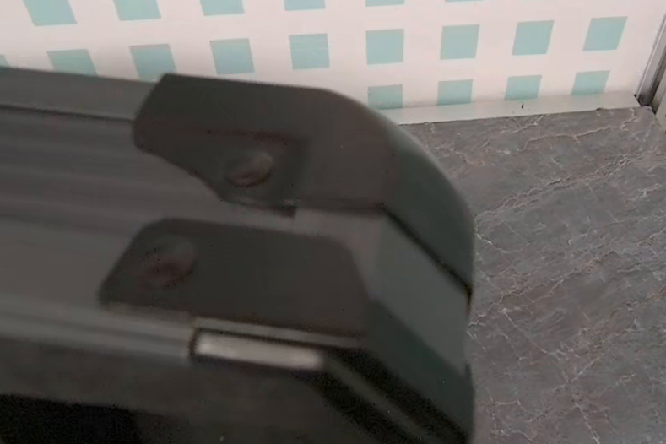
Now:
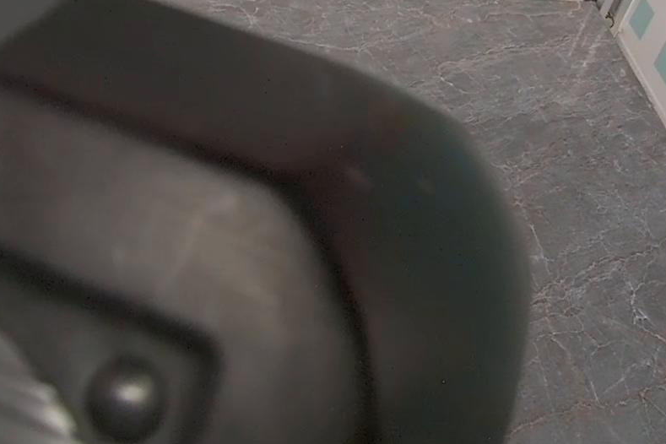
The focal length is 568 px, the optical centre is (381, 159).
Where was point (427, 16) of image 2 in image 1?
[459, 153]
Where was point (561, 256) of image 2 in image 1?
out of view
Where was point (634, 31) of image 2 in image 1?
out of view
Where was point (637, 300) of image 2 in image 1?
out of view
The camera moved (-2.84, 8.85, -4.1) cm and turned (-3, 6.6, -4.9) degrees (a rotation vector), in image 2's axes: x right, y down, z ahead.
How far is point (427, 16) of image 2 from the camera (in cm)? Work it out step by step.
In image 1: (459, 153)
Lens distortion: small, but non-square pixels can throw off triangulation
Estimated depth ≈ 48.0 cm
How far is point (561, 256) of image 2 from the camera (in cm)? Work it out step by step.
In image 1: out of view, so can't triangulate
Estimated depth ≈ 34.1 cm
